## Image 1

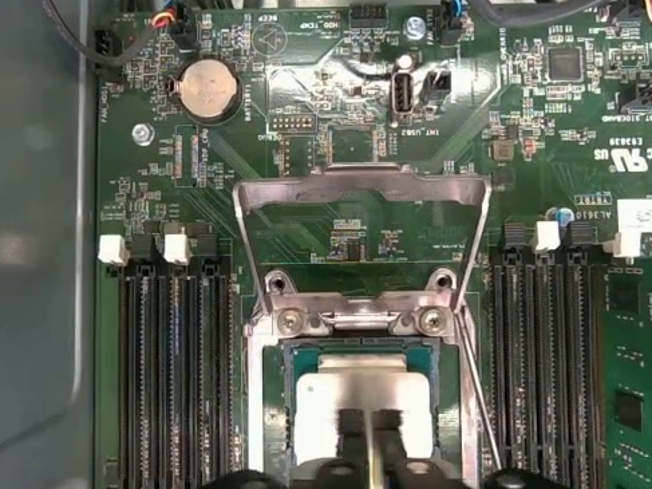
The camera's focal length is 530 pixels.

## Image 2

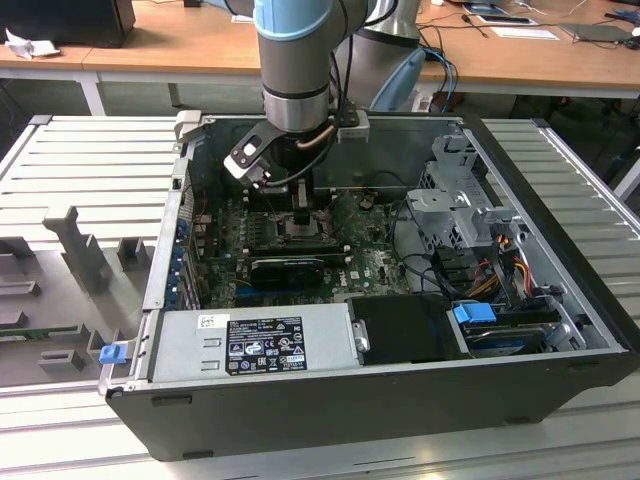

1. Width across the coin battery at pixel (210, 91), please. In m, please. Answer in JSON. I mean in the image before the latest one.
{"answer_m": 0.023}
